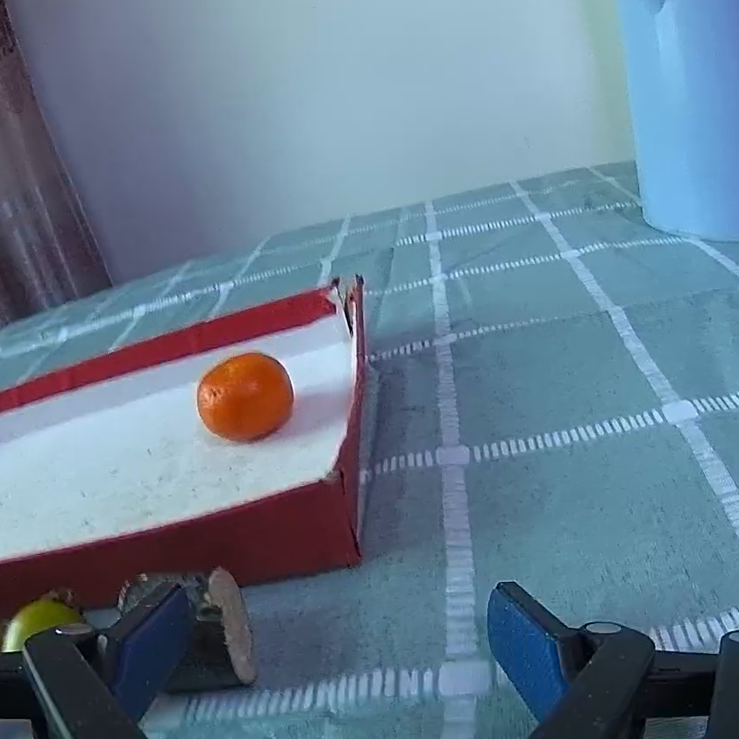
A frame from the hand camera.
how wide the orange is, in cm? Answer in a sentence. From the image, the width of the orange is estimated at 4.4 cm.
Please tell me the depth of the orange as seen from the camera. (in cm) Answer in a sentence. The distance from the camera to the orange is 28.8 cm.
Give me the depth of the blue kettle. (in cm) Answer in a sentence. The camera's distance to the blue kettle comes out to 33.9 cm.
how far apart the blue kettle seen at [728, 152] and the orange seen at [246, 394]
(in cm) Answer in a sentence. The distance from the blue kettle seen at [728, 152] to the orange seen at [246, 394] is 33.9 cm.
